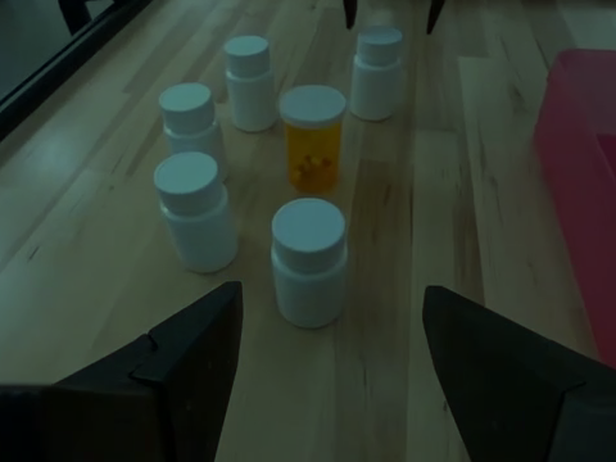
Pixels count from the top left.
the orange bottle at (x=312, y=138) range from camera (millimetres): 277
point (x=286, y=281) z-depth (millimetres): 209
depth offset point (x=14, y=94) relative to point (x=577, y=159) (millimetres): 127
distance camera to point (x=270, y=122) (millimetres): 368
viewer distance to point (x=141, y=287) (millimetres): 260
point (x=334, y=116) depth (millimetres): 268
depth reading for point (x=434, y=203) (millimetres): 306
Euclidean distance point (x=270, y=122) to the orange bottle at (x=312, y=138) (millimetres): 104
